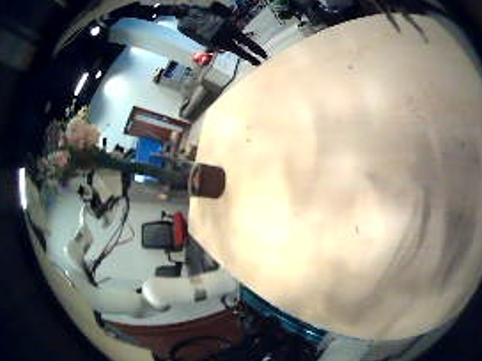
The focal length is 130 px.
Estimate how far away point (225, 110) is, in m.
0.562
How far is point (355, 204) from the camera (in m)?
0.175
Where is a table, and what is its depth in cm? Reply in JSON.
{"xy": [364, 195], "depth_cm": 16.8}
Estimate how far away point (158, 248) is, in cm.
145.8
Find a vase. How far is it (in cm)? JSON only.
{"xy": [206, 179], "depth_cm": 39.5}
